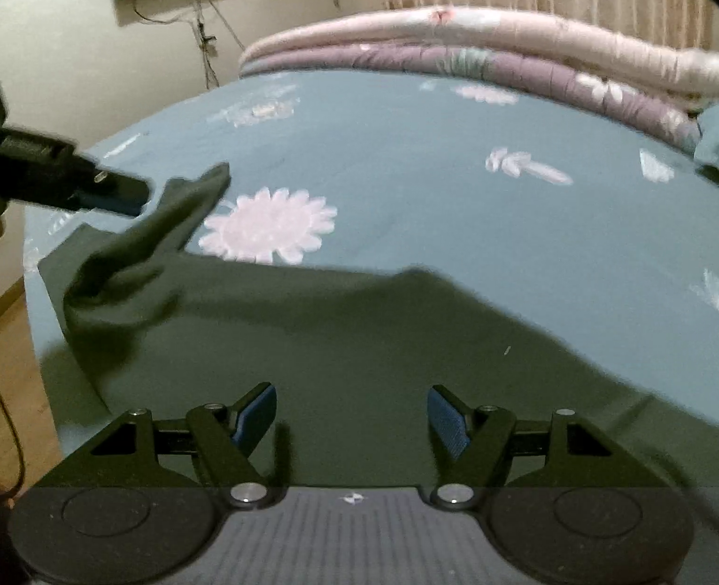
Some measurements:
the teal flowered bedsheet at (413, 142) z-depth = 44.3 centimetres
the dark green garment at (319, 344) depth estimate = 20.7 centimetres
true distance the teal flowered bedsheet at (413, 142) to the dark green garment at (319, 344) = 34.7 centimetres
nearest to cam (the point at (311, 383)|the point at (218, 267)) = the point at (311, 383)
